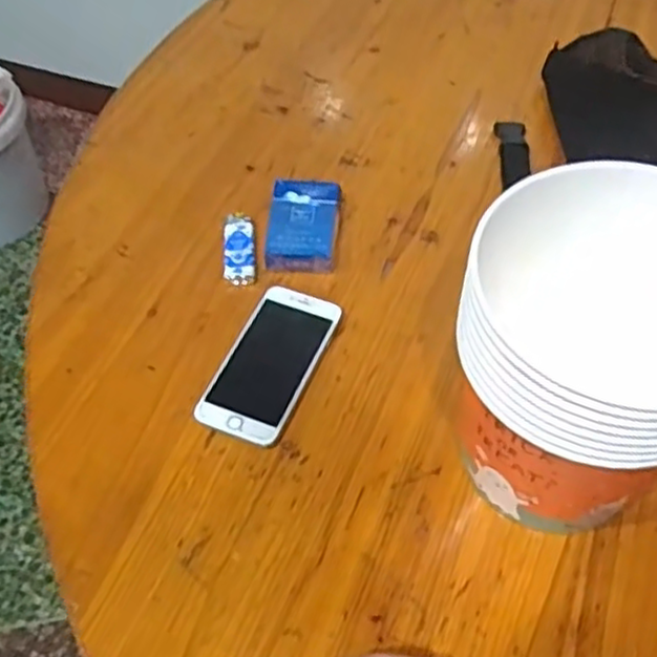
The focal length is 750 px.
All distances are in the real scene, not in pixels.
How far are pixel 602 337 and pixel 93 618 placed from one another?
343 mm

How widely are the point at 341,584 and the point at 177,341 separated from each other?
0.23 meters

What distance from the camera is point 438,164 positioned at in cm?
70.5

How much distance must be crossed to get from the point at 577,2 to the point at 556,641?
2.327 ft

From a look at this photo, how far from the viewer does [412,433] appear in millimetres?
539

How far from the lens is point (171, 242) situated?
65.2 cm

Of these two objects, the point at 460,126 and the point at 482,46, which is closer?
the point at 460,126

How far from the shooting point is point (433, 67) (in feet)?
2.60

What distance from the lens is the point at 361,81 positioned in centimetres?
77.9

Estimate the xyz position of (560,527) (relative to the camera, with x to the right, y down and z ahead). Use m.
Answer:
(0.155, 0.133, 0.489)

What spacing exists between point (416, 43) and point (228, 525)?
1.851 feet

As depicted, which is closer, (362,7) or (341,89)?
(341,89)

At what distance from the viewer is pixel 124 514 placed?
504 mm

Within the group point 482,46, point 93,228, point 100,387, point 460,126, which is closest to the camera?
point 100,387

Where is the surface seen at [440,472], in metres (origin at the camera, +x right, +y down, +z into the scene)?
(0.079, 0.101, 0.520)

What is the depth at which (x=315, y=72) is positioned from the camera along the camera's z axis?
788 mm

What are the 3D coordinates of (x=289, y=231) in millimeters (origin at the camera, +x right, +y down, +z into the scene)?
(-32, -80, 631)

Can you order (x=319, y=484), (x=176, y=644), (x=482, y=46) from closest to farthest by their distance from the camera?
(x=176, y=644) → (x=319, y=484) → (x=482, y=46)

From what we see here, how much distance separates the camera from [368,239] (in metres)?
0.65

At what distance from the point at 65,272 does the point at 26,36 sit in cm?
129.6

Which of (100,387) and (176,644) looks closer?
(176,644)

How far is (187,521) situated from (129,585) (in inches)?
2.09

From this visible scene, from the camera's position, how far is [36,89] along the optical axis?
179.1cm
